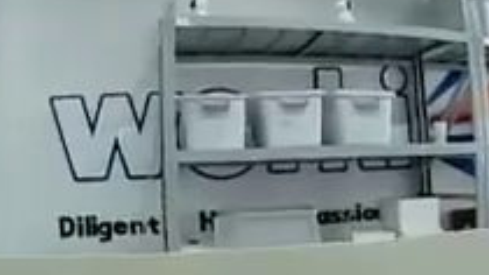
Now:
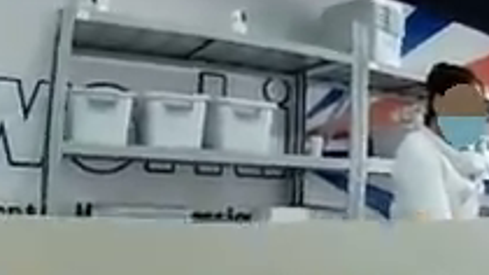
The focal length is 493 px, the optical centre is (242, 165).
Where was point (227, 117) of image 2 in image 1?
[345, 110]
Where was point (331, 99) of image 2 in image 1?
[450, 81]
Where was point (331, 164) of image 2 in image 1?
[457, 149]
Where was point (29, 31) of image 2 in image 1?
[132, 45]
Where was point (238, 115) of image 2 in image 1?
[357, 107]
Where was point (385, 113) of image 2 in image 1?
out of view
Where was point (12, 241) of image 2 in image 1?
out of view
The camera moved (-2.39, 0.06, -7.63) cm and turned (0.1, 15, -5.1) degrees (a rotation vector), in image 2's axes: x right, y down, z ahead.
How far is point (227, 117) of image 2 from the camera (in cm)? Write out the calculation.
Same point in image 1: (345, 110)
Lens distortion: small
Corrected for the turn = (345, 110) rotated by (-0.1, -15, 5.1) degrees = (219, 115)
Parallax in x = 219 - 227 = -8 px, too small to triangulate
Depth by eye ~ 220.7 cm
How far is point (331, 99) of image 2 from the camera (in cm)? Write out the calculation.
Same point in image 1: (450, 81)
Lens distortion: too large to triangulate
Depth by eye ~ 317.7 cm
